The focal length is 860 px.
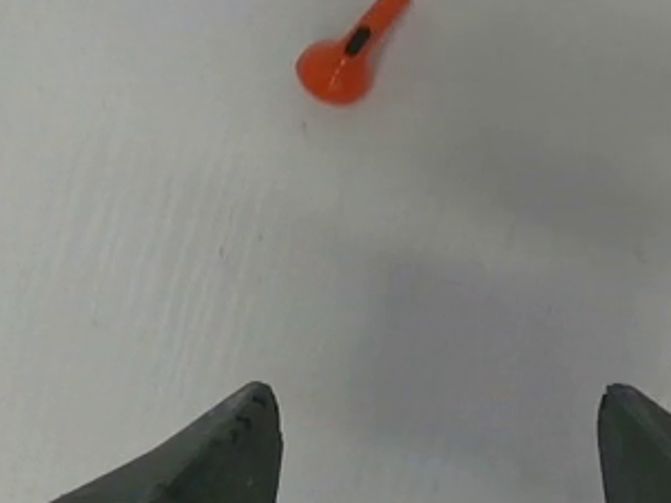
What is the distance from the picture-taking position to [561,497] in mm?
188

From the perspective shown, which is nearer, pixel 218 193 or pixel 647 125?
pixel 647 125

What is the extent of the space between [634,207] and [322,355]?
7.9 cm

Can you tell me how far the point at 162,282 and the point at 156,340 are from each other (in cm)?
1.4

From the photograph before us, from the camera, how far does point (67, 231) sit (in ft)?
0.710

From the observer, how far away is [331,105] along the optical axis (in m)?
0.201

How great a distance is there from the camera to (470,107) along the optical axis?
0.194 m

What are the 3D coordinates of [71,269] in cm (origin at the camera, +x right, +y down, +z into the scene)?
(-6.2, 0.5, 21.6)

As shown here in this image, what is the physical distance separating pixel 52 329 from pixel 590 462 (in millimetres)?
132

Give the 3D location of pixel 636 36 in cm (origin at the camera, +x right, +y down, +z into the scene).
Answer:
(6.6, -4.7, 18.6)

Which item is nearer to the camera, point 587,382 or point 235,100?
point 587,382

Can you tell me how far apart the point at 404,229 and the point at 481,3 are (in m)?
0.053

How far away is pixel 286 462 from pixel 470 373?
4.8 centimetres

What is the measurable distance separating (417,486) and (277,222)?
0.069 metres

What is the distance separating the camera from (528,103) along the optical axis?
191 mm

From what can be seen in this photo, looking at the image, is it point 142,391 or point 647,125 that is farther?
point 142,391

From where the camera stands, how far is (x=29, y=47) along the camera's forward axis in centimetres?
21.9

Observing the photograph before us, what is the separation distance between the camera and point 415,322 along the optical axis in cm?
19.6

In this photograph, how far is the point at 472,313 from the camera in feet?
0.633

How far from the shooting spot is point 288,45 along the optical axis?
204 mm

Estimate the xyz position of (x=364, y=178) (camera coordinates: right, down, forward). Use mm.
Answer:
(7, -17, 199)
